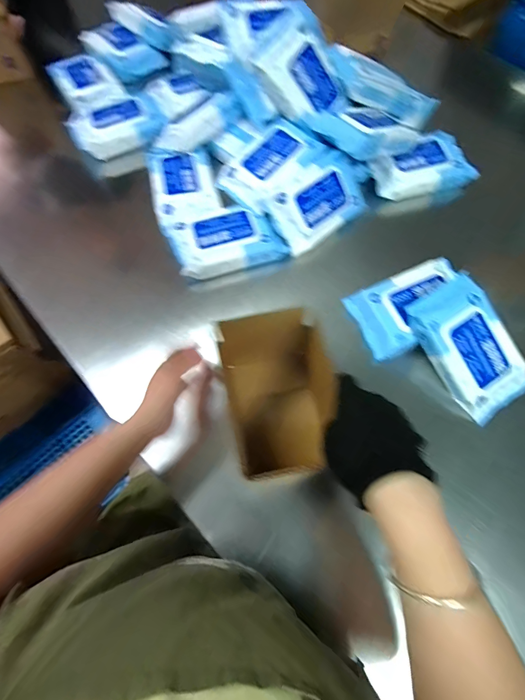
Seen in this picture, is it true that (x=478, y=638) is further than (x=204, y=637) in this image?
Yes

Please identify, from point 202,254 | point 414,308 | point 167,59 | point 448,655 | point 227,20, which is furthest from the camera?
point 167,59

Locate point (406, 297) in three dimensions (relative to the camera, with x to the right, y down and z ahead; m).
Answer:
(0.210, -0.077, 0.509)

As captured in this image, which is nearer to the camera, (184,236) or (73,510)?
(73,510)

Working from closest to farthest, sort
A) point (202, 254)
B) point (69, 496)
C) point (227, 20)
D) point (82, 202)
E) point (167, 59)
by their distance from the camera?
1. point (69, 496)
2. point (202, 254)
3. point (227, 20)
4. point (167, 59)
5. point (82, 202)

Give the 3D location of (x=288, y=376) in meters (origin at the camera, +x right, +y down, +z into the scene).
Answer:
(0.036, 0.037, 0.487)

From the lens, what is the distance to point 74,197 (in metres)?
1.164

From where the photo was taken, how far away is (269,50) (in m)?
0.530

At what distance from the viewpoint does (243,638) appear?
21.6cm

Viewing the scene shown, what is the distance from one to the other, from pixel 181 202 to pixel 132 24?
1.519ft

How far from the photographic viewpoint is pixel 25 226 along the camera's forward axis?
120.4 centimetres

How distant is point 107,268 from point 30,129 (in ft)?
2.075

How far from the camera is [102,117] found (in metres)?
0.644

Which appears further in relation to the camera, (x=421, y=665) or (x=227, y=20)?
(x=227, y=20)

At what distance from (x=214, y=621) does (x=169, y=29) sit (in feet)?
3.151

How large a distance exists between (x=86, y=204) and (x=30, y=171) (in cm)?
20.1

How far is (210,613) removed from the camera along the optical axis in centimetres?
23.7

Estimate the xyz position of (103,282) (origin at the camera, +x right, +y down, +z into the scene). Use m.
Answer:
(-0.683, -0.287, 1.497)

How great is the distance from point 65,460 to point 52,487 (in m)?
0.024

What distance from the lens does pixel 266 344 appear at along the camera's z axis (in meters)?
0.456

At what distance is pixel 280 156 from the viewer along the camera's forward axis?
0.567m

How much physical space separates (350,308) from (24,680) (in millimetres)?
491

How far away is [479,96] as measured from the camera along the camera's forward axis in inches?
80.41
